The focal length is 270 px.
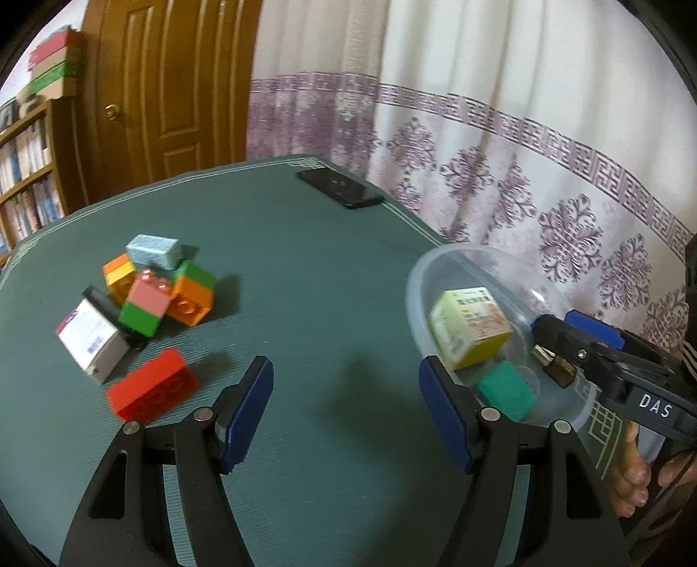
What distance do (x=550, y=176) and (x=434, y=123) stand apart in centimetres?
30.9

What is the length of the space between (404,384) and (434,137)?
1.824ft

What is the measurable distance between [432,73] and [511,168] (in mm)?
290

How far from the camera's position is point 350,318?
0.232 m

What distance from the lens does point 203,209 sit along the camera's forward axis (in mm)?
345

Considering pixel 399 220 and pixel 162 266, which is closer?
pixel 162 266

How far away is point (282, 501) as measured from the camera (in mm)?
120

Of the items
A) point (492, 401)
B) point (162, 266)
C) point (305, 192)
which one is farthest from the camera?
point (305, 192)

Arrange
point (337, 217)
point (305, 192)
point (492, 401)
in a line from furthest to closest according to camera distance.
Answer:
1. point (305, 192)
2. point (337, 217)
3. point (492, 401)

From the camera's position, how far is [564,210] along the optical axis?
280mm

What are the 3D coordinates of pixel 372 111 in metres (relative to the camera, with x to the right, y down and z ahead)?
(0.062, -0.397, 0.493)

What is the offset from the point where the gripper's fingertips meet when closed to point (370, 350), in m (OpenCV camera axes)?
(0.021, 0.013, 0.079)

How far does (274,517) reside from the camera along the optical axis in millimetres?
111

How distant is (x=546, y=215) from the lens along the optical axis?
0.322 metres

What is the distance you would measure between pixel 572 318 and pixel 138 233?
0.502 m

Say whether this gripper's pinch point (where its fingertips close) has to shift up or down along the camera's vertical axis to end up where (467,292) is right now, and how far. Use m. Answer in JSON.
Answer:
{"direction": "up", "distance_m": 0.034}

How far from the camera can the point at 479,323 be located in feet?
0.586

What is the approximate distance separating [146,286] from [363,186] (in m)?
0.380

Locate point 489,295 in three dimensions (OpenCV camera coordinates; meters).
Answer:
(0.122, 0.004, 0.203)

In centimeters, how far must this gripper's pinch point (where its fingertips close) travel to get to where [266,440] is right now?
8.0

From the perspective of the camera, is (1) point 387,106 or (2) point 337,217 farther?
(1) point 387,106

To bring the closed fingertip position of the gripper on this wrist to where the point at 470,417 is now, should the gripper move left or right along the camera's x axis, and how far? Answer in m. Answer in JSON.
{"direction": "right", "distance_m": 0.041}

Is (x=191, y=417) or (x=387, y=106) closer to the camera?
(x=191, y=417)

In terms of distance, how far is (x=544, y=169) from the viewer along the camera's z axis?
29.7 cm

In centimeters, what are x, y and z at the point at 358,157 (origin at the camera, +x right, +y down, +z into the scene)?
(3.2, -30.4, 55.6)

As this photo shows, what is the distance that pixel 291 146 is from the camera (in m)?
0.609

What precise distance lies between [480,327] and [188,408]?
0.711 feet
